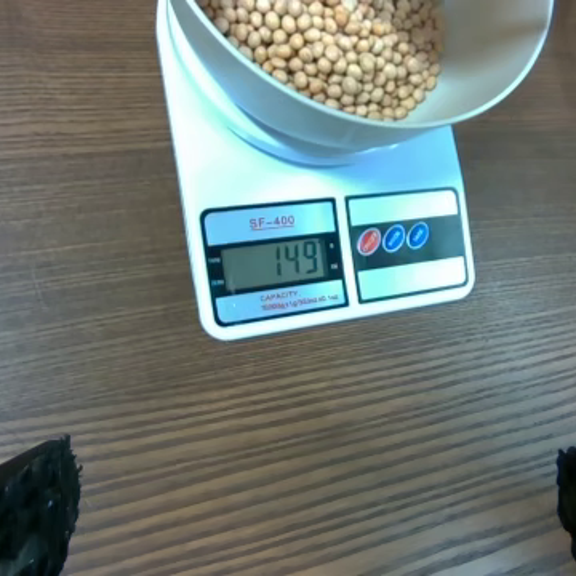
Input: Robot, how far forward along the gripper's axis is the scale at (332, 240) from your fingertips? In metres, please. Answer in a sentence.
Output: To be level with the scale at (332, 240), the gripper must still advance 0.176 m.
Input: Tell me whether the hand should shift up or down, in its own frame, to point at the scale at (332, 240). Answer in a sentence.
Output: To aim directly at the scale at (332, 240), the end effector must shift, in its own frame, down.
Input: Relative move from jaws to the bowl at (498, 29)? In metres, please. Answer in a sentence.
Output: I can touch the bowl at (498, 29) with my fingertips by moving 0.078 m to the right, 0.075 m up and 0.198 m forward.
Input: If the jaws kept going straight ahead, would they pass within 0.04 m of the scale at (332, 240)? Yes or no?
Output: yes
